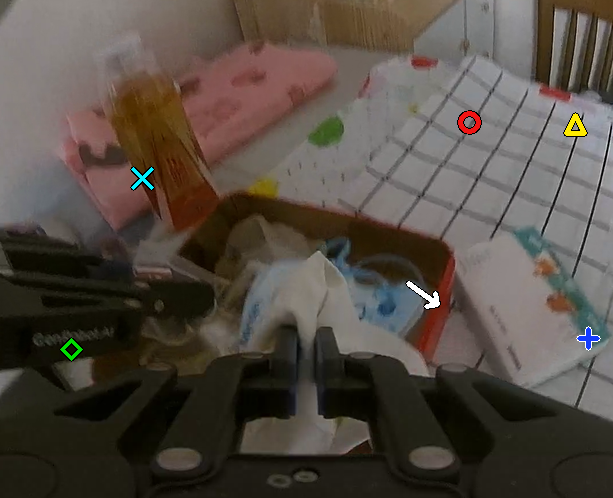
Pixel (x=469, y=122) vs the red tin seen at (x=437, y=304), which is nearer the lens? the red tin seen at (x=437, y=304)
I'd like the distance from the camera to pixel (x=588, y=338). I'd say 0.234 meters.
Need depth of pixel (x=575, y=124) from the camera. About 0.401 meters.
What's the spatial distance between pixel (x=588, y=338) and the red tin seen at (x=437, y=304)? 0.114 meters
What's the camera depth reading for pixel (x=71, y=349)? About 0.129 meters.
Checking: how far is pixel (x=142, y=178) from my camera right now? Maybe 0.363 meters.
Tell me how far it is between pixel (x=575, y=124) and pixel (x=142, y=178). Best guess: 0.462 meters.
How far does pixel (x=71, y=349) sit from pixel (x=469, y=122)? Estimated: 0.430 meters.
